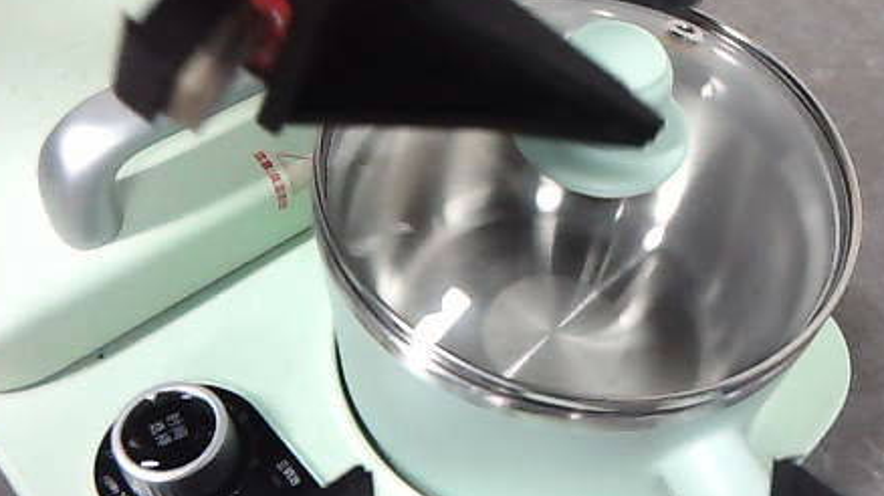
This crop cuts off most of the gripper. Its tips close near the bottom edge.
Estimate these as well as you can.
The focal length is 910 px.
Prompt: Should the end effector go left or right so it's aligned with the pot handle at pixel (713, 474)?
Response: right

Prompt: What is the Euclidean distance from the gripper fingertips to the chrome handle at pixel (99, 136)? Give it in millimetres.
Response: 218 mm

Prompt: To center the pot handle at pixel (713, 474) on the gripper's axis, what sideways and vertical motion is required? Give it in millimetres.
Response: right 37 mm; down 65 mm

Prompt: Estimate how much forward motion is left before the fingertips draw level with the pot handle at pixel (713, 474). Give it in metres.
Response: 0.102 m

